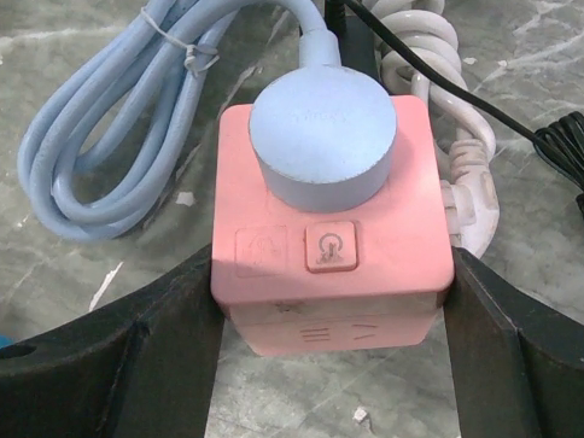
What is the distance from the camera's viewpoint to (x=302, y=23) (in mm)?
154

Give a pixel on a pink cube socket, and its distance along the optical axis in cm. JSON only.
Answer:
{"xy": [262, 196], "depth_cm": 13.7}

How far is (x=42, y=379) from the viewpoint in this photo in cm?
6.6

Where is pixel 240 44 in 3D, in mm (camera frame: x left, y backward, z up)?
(22, -229, 76)

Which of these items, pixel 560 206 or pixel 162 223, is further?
pixel 162 223

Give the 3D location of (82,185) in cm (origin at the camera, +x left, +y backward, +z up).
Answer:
(8.9, -23.8, 1.5)

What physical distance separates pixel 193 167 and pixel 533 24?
0.503 feet

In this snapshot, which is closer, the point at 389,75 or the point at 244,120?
the point at 244,120

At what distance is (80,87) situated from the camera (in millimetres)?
210

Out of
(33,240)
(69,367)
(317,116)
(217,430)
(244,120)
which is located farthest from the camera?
(33,240)

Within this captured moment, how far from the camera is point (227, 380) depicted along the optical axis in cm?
21.5

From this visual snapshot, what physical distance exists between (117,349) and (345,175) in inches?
2.38

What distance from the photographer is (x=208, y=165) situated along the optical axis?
0.23 m

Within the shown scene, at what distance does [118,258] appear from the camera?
0.759 ft

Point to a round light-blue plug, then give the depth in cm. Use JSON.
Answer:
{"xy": [323, 134], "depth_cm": 12.6}

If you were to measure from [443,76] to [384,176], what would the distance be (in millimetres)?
74

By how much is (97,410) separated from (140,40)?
0.529 feet

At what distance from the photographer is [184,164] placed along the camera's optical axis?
22.9cm

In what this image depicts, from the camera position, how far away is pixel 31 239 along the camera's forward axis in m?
0.24
